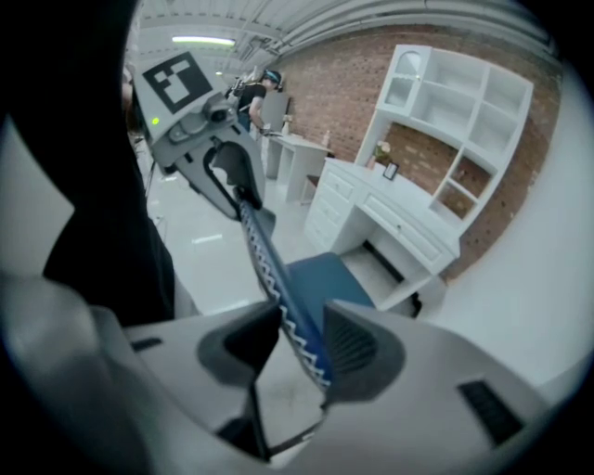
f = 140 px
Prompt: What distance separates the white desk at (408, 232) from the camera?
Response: 60.9 centimetres

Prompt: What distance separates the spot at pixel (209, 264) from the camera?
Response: 90.6 centimetres

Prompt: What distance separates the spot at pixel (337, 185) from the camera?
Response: 95.3 centimetres

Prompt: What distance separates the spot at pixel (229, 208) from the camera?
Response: 15.4 centimetres

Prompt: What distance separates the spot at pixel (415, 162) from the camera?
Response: 94.4 centimetres

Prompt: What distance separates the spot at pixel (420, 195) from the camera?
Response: 90.9 centimetres

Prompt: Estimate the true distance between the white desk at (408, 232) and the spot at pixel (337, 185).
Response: 56.5 centimetres

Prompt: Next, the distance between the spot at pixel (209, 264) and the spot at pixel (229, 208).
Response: 99.0 centimetres

